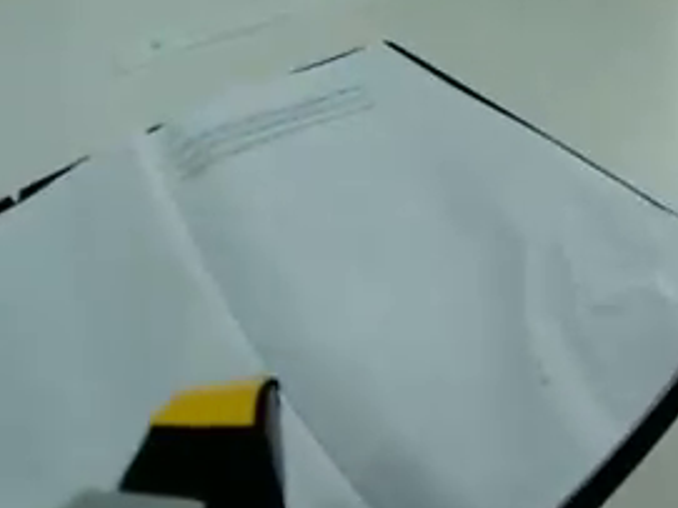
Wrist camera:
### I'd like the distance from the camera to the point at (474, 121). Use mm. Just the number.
290

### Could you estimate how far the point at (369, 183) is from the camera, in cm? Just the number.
26.3

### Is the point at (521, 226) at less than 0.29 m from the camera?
yes

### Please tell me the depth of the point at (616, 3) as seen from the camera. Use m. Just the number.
0.422

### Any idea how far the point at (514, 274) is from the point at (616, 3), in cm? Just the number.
38.4

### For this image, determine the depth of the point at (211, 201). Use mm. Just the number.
267

